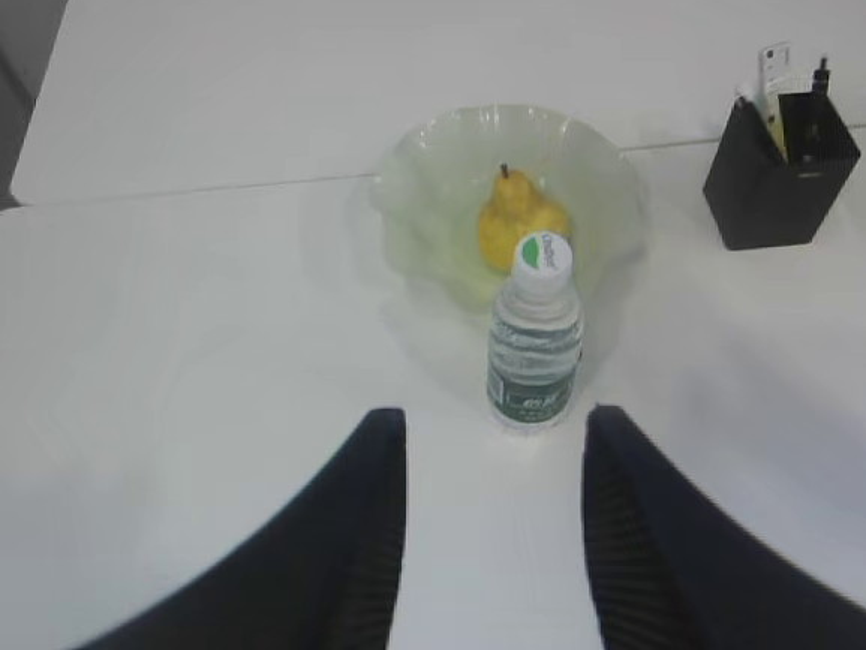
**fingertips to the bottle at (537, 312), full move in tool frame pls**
Right by 1.1 inches, down by 3.8 inches and forward by 10.6 inches

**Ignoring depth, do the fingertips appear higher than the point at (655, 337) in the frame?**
No

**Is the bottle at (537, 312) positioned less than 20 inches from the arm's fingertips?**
Yes

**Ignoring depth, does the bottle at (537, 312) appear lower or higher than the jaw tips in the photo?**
Higher

